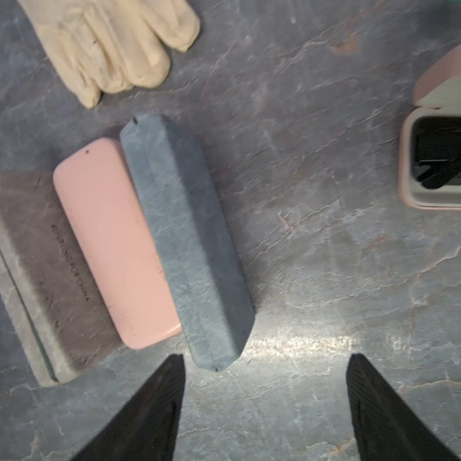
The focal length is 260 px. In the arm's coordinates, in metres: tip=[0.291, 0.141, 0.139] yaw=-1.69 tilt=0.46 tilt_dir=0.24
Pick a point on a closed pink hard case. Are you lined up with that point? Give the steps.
Closed pink hard case: pixel (116, 242)
Where the gripper would land: (289, 282)
Gap right in the picture ~ -0.140 m
Gap up in the picture ~ 0.031 m
Picture right, in the arm's axes = (cos(yaw), sin(yaw)) = (cos(-1.69), sin(-1.69)) = (-0.119, -0.993)
Picture up, in the arm's axes = (-sin(yaw), cos(yaw)) = (0.993, -0.119)
Move = gap right * picture right + gap up * picture up = -0.140 * (-0.119, -0.993) + 0.031 * (0.993, -0.119) = (0.047, 0.135) m
New position = tip + move = (0.291, 0.141) + (0.047, 0.135) = (0.338, 0.276) m
Distance to move = sqrt(0.047**2 + 0.135**2) = 0.143 m
Lined up (within 0.02 m)? 0.143 >= 0.02, so no
